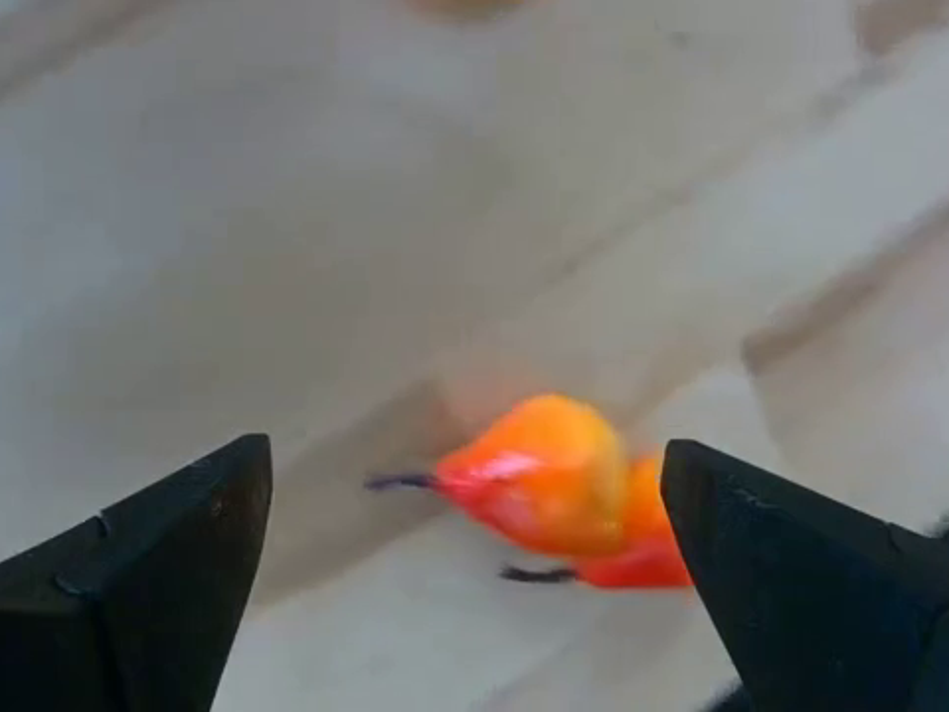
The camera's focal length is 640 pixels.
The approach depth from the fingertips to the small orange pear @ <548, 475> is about 1 centimetre.
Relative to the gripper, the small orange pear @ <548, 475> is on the right.
